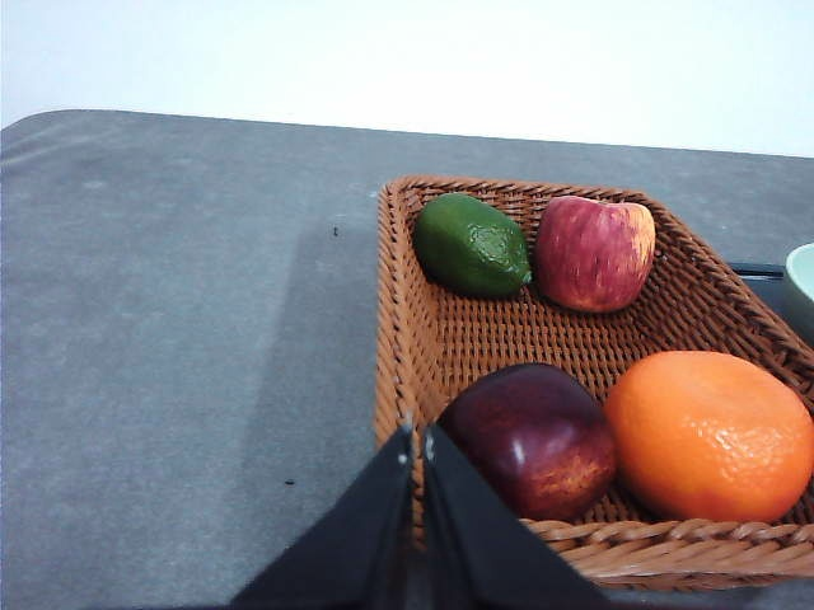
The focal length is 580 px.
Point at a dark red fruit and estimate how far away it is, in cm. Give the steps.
Pixel: (534, 439)
Edge pixels: (486, 376), (594, 503)
Apparent size = sqrt((594 - 486)^2 + (503 - 376)^2) = 167 px
Real size ≈ 5.8 cm
Distance = focal length * real size / apparent size = 580 * 5.8 / 167 = 20.1 cm
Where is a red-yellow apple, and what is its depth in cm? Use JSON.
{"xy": [594, 252], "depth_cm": 33.1}
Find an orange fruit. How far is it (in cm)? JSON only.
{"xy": [709, 436], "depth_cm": 20.6}
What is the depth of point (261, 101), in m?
0.684
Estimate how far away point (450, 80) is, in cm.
68.3
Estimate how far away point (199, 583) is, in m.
0.214
